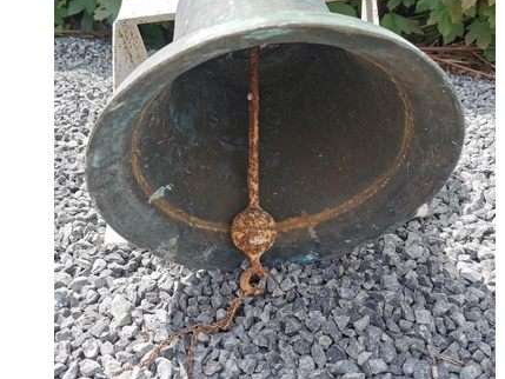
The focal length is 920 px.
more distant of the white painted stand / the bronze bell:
The white painted stand.
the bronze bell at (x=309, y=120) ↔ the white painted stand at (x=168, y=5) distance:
1.1 feet.
